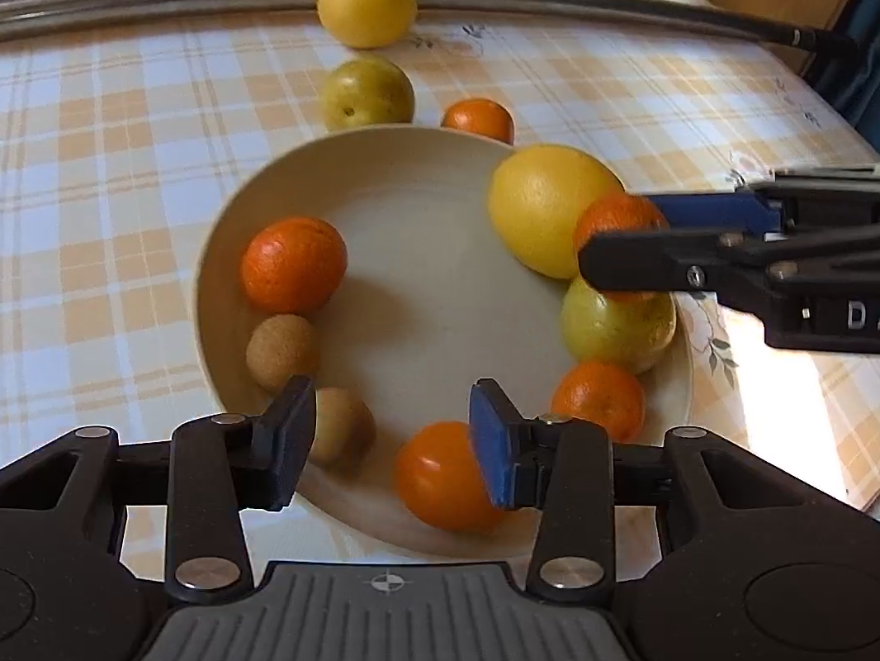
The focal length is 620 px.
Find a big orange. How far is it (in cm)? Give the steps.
Pixel: (292, 265)
Edges: (240, 264), (346, 267)
Span in pixels = √((346 − 240)² + (267 − 264)²) = 106 px
True span ≈ 3.8 cm
Distance = focal length × true span / span in pixels = 620 × 3.8 / 106 = 22.2 cm
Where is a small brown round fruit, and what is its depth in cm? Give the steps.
Pixel: (283, 348)
Edges: (248, 367), (316, 333)
Span in pixels = √((316 − 248)² + (367 − 333)²) = 76 px
True span ≈ 2.6 cm
Distance = focal length × true span / span in pixels = 620 × 2.6 / 76 = 21.2 cm
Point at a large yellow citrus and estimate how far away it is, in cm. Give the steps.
Pixel: (540, 191)
Edges: (516, 257), (575, 148)
Span in pixels = √((575 − 516)² + (257 − 148)²) = 124 px
True span ≈ 5.2 cm
Distance = focal length × true span / span in pixels = 620 × 5.2 / 124 = 26.0 cm
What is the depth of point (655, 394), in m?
0.227
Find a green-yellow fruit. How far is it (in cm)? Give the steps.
Pixel: (366, 90)
Edges: (320, 96), (412, 86)
Span in pixels = √((412 − 320)² + (96 − 86)²) = 93 px
True span ≈ 4.4 cm
Distance = focal length × true span / span in pixels = 620 × 4.4 / 93 = 29.3 cm
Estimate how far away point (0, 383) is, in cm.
19.2
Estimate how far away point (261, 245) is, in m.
0.211
